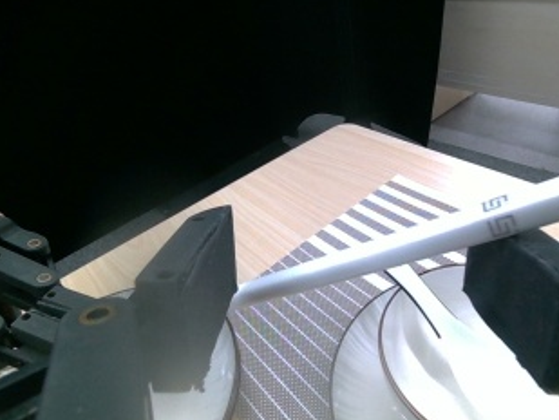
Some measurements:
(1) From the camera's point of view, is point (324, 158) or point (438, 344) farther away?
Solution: Point (324, 158).
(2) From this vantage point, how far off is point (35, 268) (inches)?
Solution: 6.9 inches.
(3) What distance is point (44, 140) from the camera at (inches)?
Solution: 44.4 inches.
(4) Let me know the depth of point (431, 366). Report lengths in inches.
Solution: 9.5 inches.
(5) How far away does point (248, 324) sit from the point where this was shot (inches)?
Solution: 13.4 inches.
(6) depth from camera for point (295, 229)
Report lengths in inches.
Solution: 16.8 inches.
